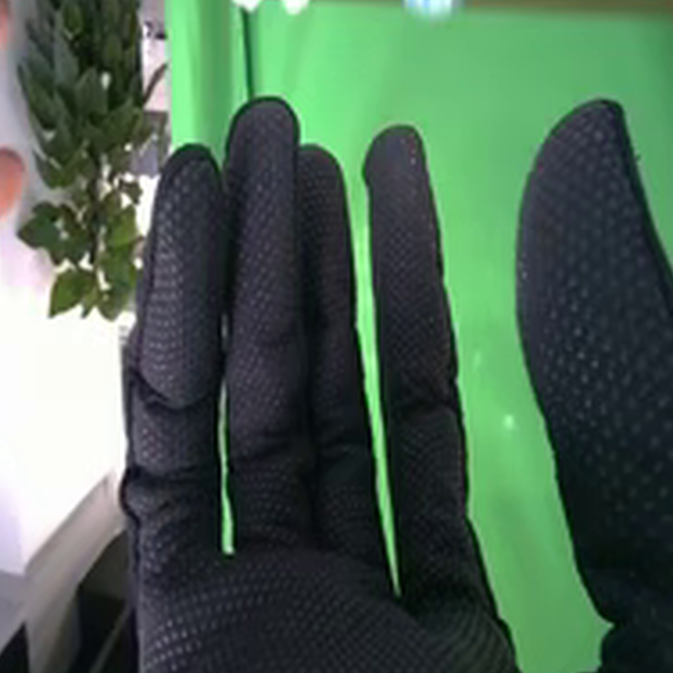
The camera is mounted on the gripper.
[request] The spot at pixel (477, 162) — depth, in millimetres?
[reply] 1166 millimetres
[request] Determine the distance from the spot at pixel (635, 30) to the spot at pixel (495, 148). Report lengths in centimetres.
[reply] 37 centimetres
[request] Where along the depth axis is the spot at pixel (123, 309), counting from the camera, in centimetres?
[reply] 289 centimetres
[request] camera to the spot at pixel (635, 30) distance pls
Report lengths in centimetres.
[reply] 108 centimetres
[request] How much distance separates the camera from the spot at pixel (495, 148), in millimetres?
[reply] 1158 millimetres
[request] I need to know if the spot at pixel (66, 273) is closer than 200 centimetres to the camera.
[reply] Nope
